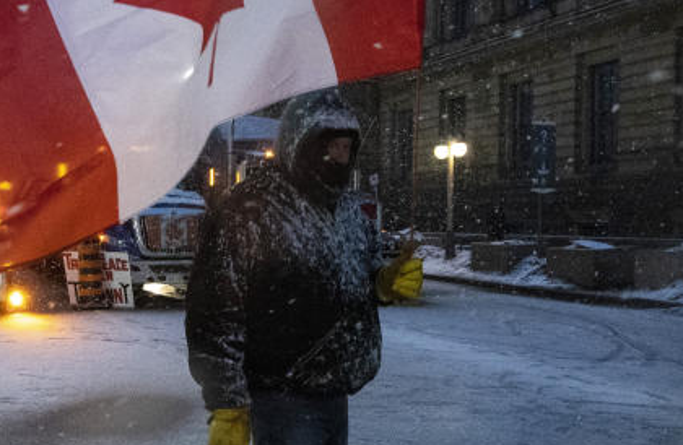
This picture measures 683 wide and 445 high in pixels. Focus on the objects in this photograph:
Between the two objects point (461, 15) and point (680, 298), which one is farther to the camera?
point (461, 15)

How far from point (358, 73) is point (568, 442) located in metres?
3.23

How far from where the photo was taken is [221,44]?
3826 millimetres

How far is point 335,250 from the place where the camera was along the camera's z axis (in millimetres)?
2792

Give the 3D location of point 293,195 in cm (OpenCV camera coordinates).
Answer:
(-16, -9, 279)

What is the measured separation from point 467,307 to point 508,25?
1890 centimetres

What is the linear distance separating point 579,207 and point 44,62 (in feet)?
84.4

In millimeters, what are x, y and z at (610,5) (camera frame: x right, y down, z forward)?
(7939, -6468, 26743)

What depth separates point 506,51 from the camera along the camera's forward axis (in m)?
31.3

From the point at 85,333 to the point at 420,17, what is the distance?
329 inches

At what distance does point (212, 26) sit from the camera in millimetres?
3836

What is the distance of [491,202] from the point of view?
103ft

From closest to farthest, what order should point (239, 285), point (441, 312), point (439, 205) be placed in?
point (239, 285) < point (441, 312) < point (439, 205)

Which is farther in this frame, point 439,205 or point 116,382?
point 439,205

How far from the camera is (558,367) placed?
29.2ft

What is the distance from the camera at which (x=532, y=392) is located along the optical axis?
760 centimetres

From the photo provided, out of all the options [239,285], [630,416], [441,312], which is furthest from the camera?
[441,312]

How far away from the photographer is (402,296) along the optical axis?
3.04 m

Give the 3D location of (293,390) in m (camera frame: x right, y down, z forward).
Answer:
(-0.16, 0.53, 2.70)

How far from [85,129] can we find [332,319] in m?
1.45

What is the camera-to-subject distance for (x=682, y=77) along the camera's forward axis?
25.0 m

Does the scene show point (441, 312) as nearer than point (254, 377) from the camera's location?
No

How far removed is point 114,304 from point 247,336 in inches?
474
